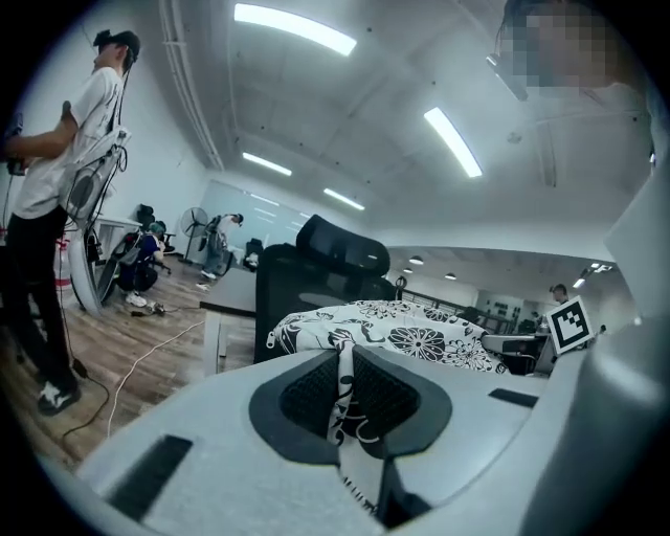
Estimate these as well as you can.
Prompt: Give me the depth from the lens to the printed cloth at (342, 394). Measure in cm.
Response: around 9 cm

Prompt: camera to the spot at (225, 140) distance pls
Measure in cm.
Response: around 288 cm

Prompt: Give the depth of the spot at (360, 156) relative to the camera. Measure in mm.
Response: around 3255 mm

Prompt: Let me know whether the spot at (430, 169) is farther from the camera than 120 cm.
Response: yes

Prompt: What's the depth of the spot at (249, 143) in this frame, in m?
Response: around 3.32 m

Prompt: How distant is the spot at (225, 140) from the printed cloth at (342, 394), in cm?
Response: around 524 cm

